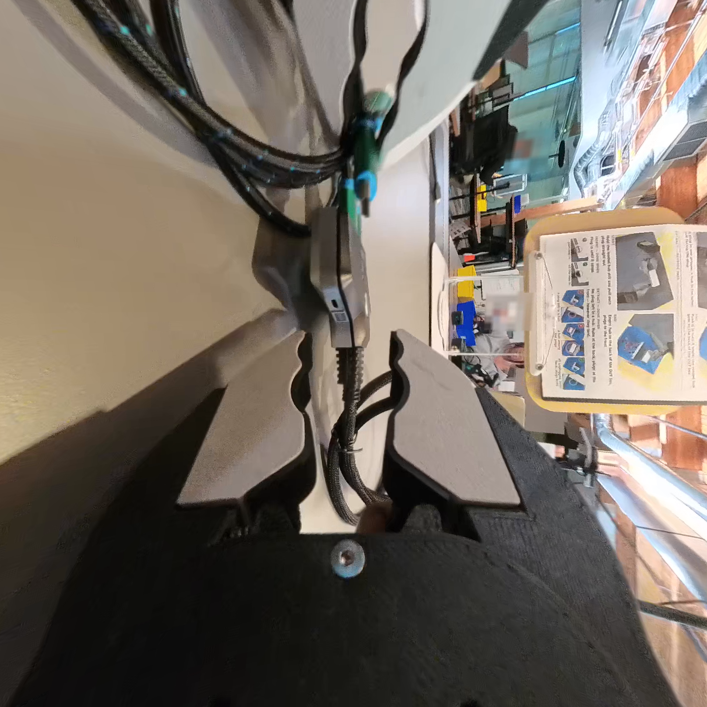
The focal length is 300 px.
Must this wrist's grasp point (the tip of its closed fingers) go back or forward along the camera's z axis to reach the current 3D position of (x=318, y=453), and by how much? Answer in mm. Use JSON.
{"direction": "forward", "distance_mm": 42}

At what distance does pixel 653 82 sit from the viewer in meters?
4.400

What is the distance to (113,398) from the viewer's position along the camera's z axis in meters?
0.088

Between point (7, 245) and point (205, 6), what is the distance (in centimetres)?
12.3

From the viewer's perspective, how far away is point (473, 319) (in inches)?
73.49

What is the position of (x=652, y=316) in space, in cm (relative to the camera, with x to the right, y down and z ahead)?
(48.3, -6.0, 47.9)

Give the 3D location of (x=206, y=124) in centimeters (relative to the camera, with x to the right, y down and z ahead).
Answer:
(-4.9, -7.6, 9.8)

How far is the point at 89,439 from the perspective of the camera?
8.3cm

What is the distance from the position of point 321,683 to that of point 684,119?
4.926 metres

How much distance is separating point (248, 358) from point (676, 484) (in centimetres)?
502.3

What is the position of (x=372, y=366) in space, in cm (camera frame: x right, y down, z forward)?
(1.7, 1.2, 26.6)

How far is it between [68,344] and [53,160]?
4.8 cm

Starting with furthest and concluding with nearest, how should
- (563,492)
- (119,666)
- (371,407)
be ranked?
(371,407)
(563,492)
(119,666)

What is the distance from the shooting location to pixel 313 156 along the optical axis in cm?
12.5

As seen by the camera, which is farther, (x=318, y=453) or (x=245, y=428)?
(x=318, y=453)

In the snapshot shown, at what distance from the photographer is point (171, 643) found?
0.135 feet

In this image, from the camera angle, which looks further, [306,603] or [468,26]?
[468,26]

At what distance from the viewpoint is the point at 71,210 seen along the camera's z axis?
7.9 cm

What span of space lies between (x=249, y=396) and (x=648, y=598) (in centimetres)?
705.8

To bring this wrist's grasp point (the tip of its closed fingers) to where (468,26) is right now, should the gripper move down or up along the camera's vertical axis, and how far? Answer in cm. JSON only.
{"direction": "up", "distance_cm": 9.7}

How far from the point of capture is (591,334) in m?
0.496

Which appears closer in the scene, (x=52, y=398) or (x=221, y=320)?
(x=52, y=398)

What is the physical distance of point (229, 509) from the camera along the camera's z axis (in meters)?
0.062

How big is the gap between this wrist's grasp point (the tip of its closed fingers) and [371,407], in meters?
0.060

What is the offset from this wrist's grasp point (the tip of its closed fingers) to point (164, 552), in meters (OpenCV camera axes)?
(-0.034, 0.045, -0.090)

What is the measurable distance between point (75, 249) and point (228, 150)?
62mm

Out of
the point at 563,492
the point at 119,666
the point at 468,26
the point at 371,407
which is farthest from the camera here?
the point at 371,407
